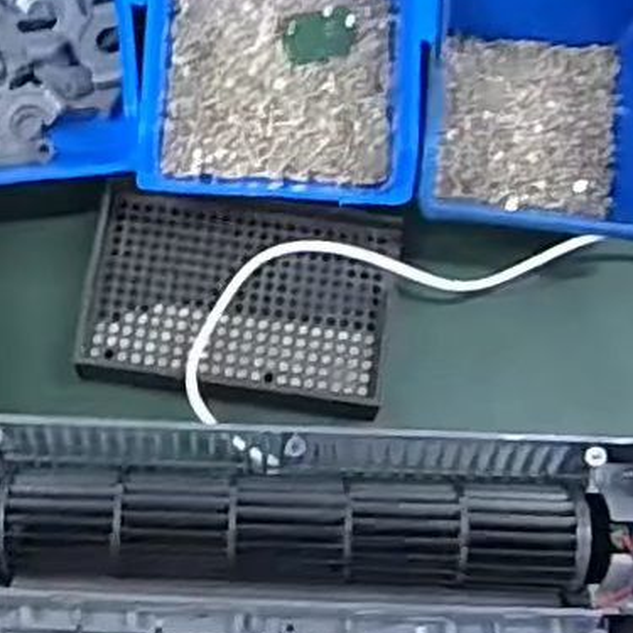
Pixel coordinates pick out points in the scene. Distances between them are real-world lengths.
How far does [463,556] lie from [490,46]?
0.846ft

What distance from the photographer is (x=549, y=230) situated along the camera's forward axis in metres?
0.44

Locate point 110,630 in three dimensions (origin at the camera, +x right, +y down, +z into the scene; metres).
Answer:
(-0.077, 0.118, 0.359)

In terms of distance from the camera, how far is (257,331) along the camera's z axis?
1.457 feet

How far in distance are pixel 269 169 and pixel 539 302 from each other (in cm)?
13.7

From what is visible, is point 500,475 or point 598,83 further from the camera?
point 598,83

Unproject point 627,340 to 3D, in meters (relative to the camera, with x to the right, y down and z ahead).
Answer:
(0.140, 0.012, 0.467)

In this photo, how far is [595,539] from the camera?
38.0 centimetres

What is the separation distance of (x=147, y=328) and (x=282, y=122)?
11.5 centimetres

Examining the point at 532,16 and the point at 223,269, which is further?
the point at 532,16

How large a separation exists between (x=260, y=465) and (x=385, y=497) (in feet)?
0.18

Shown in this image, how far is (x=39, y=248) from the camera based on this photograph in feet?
1.56

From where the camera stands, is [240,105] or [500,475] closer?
[500,475]

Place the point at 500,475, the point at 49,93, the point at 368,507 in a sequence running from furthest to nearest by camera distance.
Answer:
the point at 49,93 > the point at 500,475 > the point at 368,507

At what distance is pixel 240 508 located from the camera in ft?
1.23

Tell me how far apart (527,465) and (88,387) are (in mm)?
201

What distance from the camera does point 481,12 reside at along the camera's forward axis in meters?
0.52

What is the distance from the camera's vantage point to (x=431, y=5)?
1.450ft

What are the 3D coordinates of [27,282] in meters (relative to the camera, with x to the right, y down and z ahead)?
(-0.139, -0.016, 0.474)

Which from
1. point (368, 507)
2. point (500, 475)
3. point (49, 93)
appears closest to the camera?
point (368, 507)

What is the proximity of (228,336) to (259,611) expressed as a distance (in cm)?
12.9

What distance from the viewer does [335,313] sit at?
44.9 centimetres

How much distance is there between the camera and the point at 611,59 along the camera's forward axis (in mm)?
505
